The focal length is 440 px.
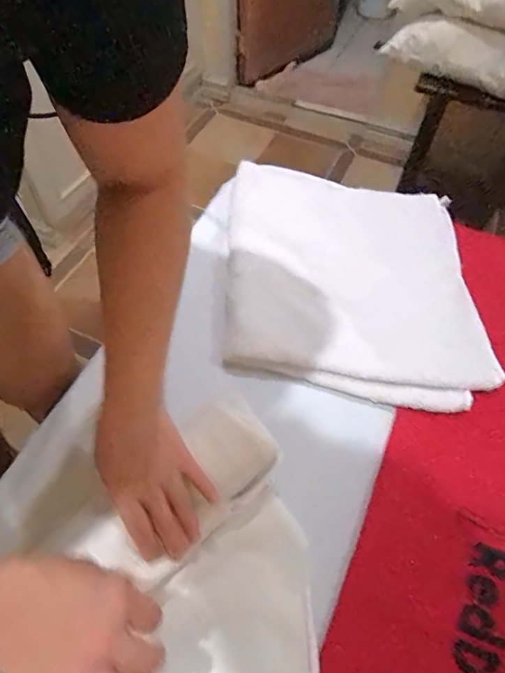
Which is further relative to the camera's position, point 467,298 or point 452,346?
point 467,298

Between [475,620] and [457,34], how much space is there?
1130 mm

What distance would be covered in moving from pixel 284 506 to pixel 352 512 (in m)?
0.088

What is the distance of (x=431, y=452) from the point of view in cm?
55.0

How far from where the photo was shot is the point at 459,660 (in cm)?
43.4

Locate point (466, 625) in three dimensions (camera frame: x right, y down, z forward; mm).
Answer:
(213, 289, 451)

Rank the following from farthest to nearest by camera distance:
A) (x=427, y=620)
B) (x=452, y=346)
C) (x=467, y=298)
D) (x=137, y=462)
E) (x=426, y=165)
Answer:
(x=426, y=165) → (x=467, y=298) → (x=452, y=346) → (x=427, y=620) → (x=137, y=462)

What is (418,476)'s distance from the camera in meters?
0.538

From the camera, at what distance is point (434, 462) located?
21.44 inches

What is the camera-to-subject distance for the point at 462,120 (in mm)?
1175

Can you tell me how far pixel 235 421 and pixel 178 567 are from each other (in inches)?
5.75

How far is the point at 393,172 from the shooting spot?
1639 mm

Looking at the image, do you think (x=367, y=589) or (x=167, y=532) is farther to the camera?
(x=367, y=589)

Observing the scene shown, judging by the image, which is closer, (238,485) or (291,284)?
(238,485)

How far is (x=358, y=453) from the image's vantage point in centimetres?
54.5

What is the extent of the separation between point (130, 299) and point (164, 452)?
0.142 metres

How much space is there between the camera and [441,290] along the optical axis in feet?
2.176

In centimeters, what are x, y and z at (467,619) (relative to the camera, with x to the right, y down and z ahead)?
(21.6, 28.5, 45.4)

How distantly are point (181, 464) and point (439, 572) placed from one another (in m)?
0.306

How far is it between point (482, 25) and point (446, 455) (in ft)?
3.235

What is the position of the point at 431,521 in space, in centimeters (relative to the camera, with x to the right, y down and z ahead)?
(20.2, 20.9, 51.0)

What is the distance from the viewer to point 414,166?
5.068 feet

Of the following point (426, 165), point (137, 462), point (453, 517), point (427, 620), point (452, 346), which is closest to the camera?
point (137, 462)
